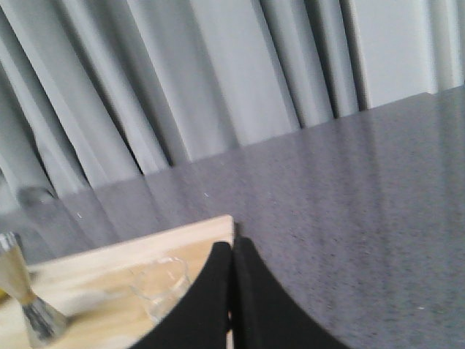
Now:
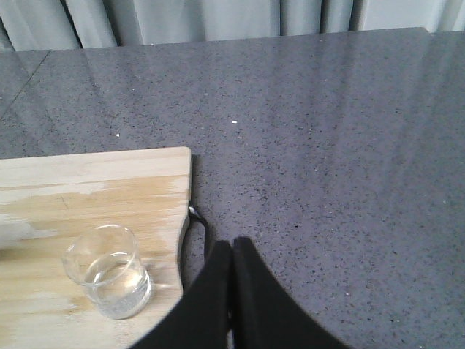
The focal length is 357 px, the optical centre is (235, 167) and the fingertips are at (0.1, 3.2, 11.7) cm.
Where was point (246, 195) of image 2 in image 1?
[285, 241]
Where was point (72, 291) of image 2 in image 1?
[140, 331]
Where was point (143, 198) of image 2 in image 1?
[195, 256]
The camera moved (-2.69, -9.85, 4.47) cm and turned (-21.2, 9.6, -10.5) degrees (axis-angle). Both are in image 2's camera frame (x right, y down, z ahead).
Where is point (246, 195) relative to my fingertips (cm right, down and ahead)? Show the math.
In image 1: (285, 241)
Lens distortion: small
Without the rotation = (285, 241) rotated by (21.2, -9.6, 10.5) degrees = (222, 110)
Shift in y = 110 - 195 = -85 px
Pixels from centre = 110 - 167 = -57 px
Depth = (focal length * move down - pixels from centre * move ahead) / shift = (357 * (-9.85) - (-57) * 4.47) / (-85) = (-3516.45 - (-254.79)) / (-85) = -3261.66 / (-85) = 38.4 cm
Right of the camera = (x - centre x) * depth / focal length = (246 - 235) * 38.4 / 357 = 1.2 cm
Down from the camera = (y - centre y) * depth / focal length = (195 - 167) * 38.4 / 357 = 3.0 cm
Offset = (right, down, depth) - fingertips = (1.2, 3.0, 38.4) - (0.1, 3.2, 11.7) = (1.1, -0.2, 26.7) cm
Between the fingers? no
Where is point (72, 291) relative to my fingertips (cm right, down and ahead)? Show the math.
In image 1: (140, 331)
Lens distortion: small
Without the rotation = (140, 331) rotated by (21.2, -9.6, 10.5) degrees = (67, 170)
Shift in y = 170 - 291 = -121 px
Pixels from centre = 170 - 167 = 3 px
Depth = (focal length * move down - pixels from centre * move ahead) / shift = (357 * (-9.85) - 3 * 4.47) / (-121) = (-3516.45 - 13.41) / (-121) = -3529.86 / (-121) = 29.2 cm
Right of the camera ≈ -13.1 cm
Down from the camera ≈ 10.0 cm
Offset = (right, down, depth) - fingertips = (-13.1, 10.0, 29.2) - (0.1, 3.2, 11.7) = (-13.2, 6.8, 17.5) cm
Between the fingers? no
